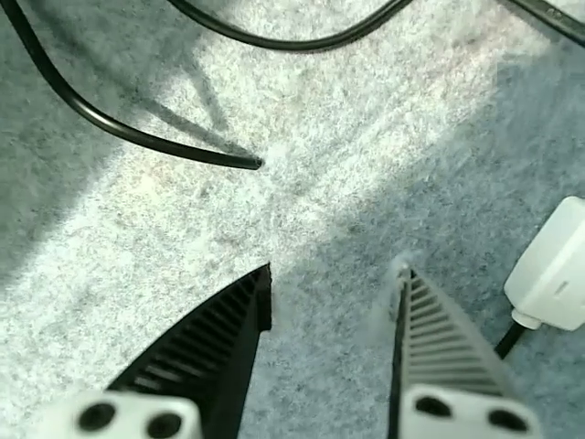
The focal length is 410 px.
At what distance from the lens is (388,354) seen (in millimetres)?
197

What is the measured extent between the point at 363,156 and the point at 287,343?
0.095 metres

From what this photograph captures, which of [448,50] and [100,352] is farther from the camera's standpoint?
[100,352]

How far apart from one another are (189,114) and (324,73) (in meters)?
0.053

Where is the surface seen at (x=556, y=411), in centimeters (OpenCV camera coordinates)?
(13.3, 9.6, 20.8)

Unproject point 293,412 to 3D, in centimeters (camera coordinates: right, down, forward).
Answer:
(0.0, 9.9, 21.3)

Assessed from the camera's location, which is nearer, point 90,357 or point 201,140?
point 201,140

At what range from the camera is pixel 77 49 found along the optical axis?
0.498 feet

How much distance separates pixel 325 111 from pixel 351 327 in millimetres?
99

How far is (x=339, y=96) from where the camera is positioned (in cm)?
15.3

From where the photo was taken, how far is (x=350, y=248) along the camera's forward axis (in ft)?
0.578

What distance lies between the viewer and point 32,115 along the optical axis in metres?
0.161

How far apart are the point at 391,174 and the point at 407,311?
7.2 cm

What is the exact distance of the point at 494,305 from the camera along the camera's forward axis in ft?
0.606

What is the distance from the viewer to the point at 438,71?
14.9cm

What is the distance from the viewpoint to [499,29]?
143mm
